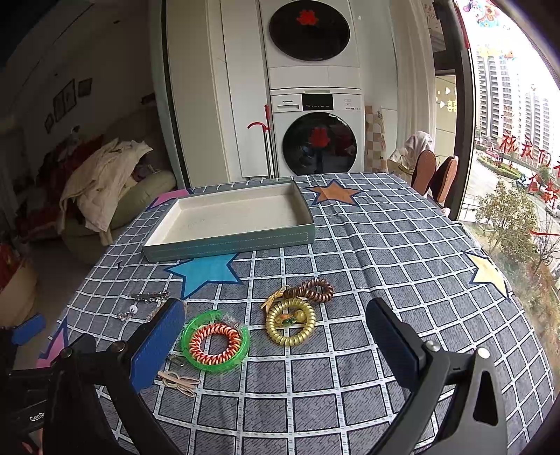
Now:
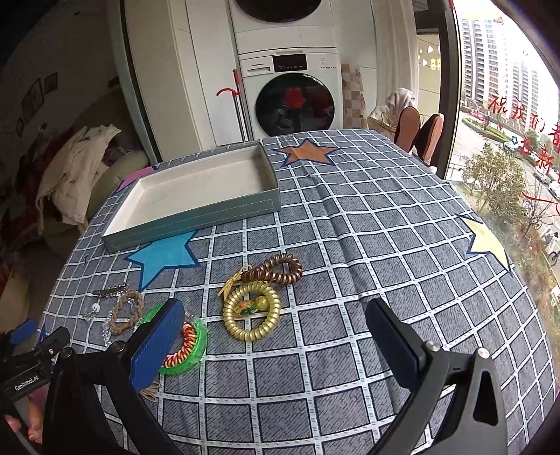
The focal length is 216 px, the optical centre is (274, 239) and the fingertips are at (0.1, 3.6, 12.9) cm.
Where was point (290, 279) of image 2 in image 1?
[324, 298]
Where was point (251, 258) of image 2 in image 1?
[289, 280]
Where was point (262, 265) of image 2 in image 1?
[300, 286]
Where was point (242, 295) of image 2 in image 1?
[282, 309]
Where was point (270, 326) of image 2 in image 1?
[307, 334]
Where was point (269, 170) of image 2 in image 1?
[304, 207]
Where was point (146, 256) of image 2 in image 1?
[188, 270]
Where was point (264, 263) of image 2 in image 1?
[302, 285]
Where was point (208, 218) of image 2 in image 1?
[249, 244]
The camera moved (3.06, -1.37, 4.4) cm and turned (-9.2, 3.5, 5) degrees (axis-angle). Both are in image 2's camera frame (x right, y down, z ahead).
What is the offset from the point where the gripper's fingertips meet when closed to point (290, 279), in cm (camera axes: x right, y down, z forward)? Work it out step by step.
In image 1: (324, 298)
Lens distortion: too large to triangulate
Estimated depth ≈ 20.5 cm
Right of the camera = (x - centre x) · depth / focal length = (290 - 274) · 20.5 / 216 = 1.5 cm
Down from the camera = (y - centre y) · depth / focal length = (279 - 239) · 20.5 / 216 = 3.8 cm
From the fingertips = (right, down, depth) - fingertips = (1.5, 3.8, 20.5) - (0.1, 3.6, 12.9) = (1.4, 0.2, 7.6) cm
Between the fingers? no
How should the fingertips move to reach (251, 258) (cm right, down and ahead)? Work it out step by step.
In image 1: (289, 280)
Lens distortion: small
Corrected for the turn = (289, 280) rotated by (9.2, -3.5, -5) degrees = (278, 244)
Shift in x = 278 - 251 = 27 px
Pixels from centre = 278 - 274 = 4 px
Depth = (focal length · move right - pixels from centre · move ahead) / shift = (216 · 3.06 - 4 · 4.4) / 27 = (660.96 - 17.6) / 27 = 643.36 / 27 = 23.8 cm
Right of the camera = (x - centre x) · depth / focal length = (251 - 274) · 23.8 / 216 = -2.5 cm
Down from the camera = (y - centre y) · depth / focal length = (258 - 239) · 23.8 / 216 = 2.1 cm
From the fingertips = (right, down, depth) - fingertips = (-2.5, 2.1, 23.8) - (0.1, 3.6, 12.9) = (-2.6, -1.5, 10.9) cm
Between the fingers? no
